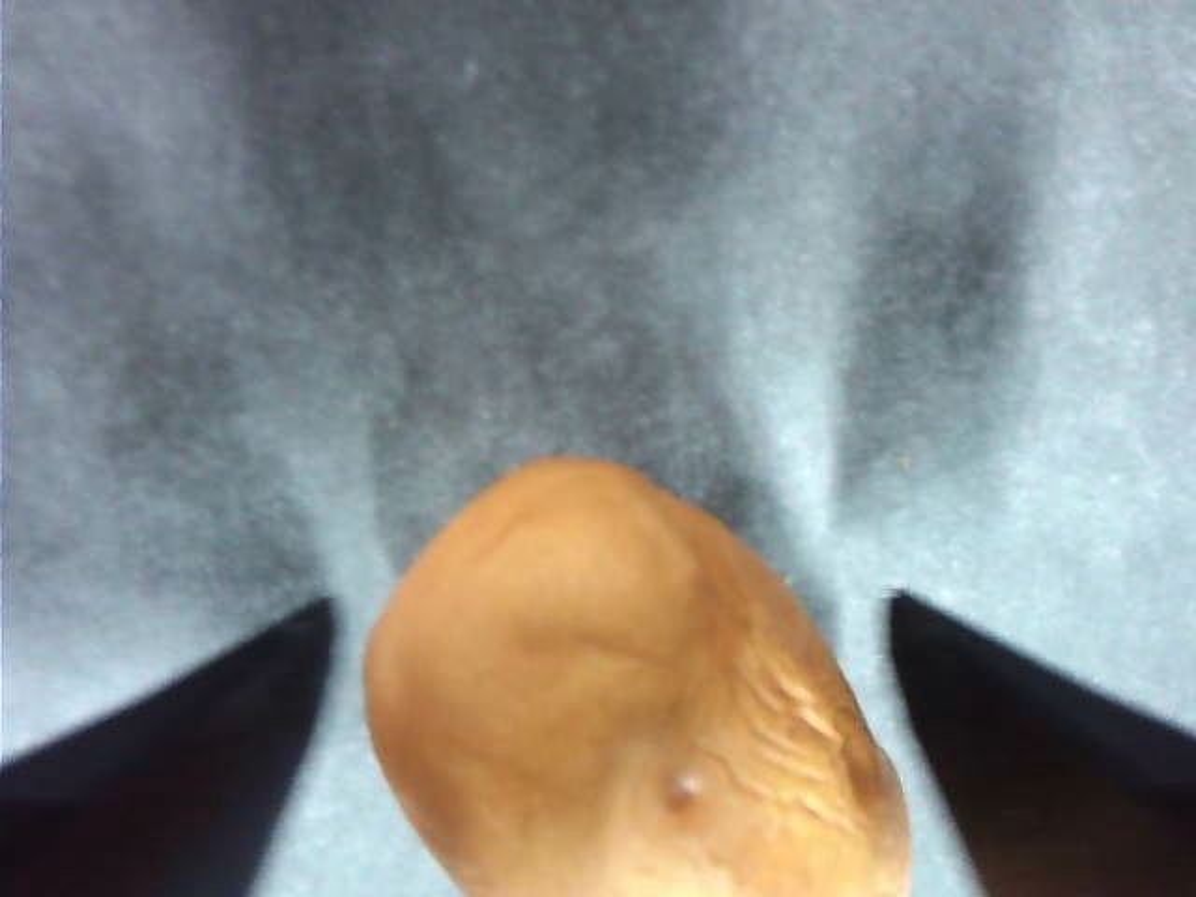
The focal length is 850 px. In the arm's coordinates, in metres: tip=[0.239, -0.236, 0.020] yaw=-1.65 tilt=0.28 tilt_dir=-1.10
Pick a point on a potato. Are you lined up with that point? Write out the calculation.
Potato: at (626, 701)
Spot straight below the gripper: (611, 621)
Error right in the picture ≈ -0.008 m
Error up in the picture ≈ 0.007 m, after correcting for the viewing angle (in raw pixels, the point is below the landing spot)
Picture right, in the arm's axes = (cos(yaw), sin(yaw)) = (cos(-1.65), sin(-1.65)) = (-0.079, -0.997)
Picture up, in the arm's axes = (-sin(yaw), cos(yaw)) = (0.997, -0.079)
Move = error right × picture right + error up × picture up = -0.008 × (-0.079, -0.997) + 0.007 × (0.997, -0.079) = (0.008, 0.007) m
New position = tip + move = (0.239, -0.236) + (0.008, 0.007) = (0.247, -0.229) m
Length of the move = √(0.008² + 0.007²) = 0.011 m
Lined up (within 0.02 m)? 0.011 < 0.02, so yes
